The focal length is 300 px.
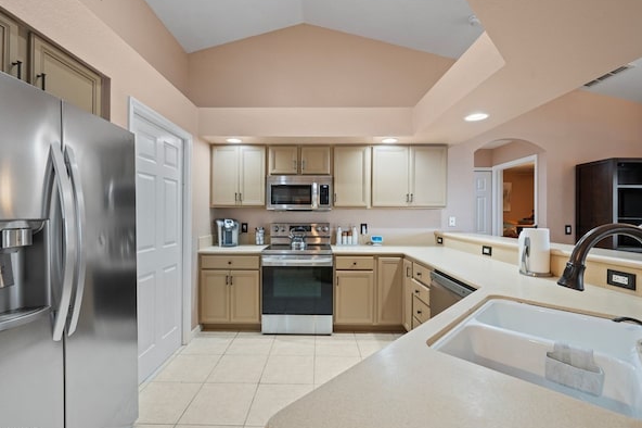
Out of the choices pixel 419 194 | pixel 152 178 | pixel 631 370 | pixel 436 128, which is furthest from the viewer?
pixel 419 194

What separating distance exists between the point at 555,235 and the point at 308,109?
3423mm

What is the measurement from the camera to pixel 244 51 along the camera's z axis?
3618mm

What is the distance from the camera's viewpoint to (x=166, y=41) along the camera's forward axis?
3.05 meters

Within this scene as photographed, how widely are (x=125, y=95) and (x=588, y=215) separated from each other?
4887 mm

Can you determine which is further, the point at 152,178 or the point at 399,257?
the point at 399,257

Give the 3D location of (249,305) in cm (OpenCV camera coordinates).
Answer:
(-76, 97, 319)

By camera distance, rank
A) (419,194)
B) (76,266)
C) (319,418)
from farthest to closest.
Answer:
(419,194) → (76,266) → (319,418)

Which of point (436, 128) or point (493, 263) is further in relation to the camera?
point (436, 128)

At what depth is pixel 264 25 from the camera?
347 centimetres

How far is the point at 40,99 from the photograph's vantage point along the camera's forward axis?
1106 mm

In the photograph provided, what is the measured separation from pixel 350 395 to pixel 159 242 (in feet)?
7.63

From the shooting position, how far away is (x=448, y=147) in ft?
12.3

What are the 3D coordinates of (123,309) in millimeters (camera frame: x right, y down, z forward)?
(-1056, 506, 1586)

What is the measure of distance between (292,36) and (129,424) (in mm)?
3919

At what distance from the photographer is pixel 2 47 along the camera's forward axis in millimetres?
1220

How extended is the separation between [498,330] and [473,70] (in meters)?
1.66

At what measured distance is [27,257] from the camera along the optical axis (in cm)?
107

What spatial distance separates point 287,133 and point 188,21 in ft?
4.90

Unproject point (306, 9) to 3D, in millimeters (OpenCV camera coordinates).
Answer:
(-165, -2256, 3357)

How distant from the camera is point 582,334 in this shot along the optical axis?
1177mm

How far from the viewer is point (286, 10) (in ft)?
10.9

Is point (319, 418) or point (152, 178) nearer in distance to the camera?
point (319, 418)
